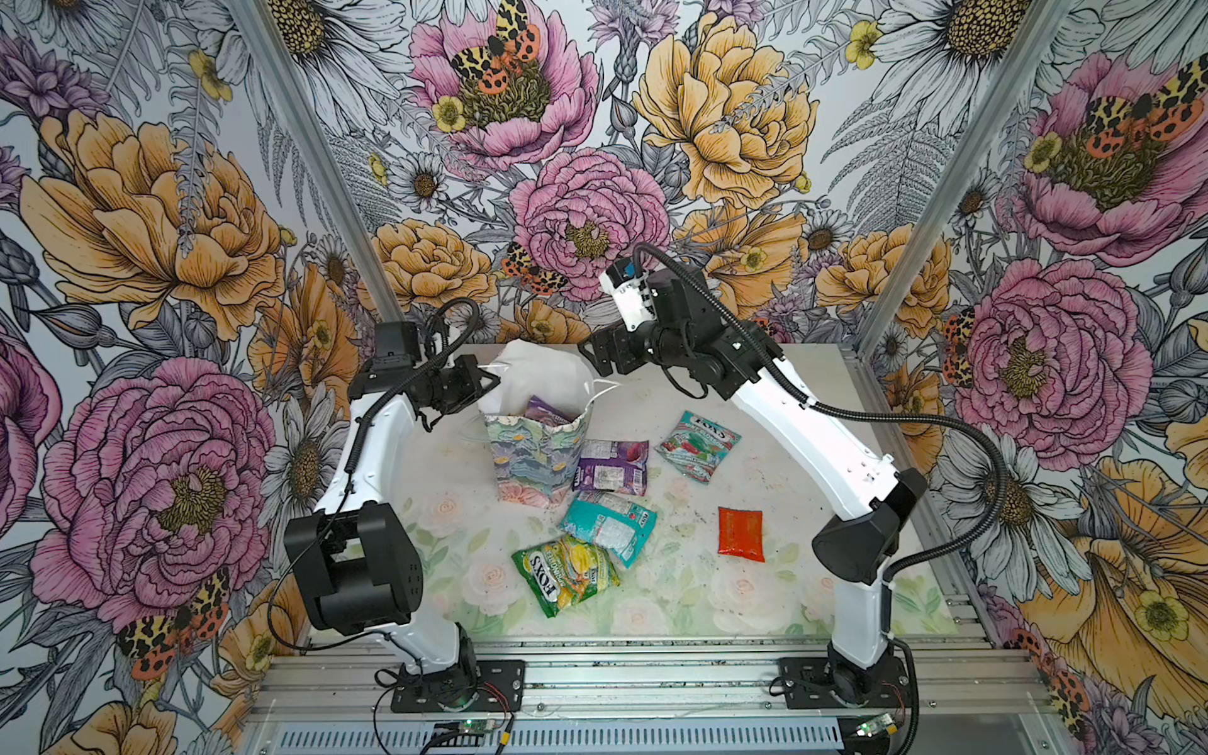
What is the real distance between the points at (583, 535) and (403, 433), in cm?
41.3
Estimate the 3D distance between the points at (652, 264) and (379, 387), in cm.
68.0
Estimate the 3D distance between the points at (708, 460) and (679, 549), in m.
0.196
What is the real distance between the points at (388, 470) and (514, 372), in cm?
40.8
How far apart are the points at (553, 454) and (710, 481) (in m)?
0.352
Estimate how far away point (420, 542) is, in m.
0.911
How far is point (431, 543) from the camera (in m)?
0.908
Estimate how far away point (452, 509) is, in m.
0.952
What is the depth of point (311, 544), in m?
0.421
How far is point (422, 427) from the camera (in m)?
0.694
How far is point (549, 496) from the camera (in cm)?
93.3
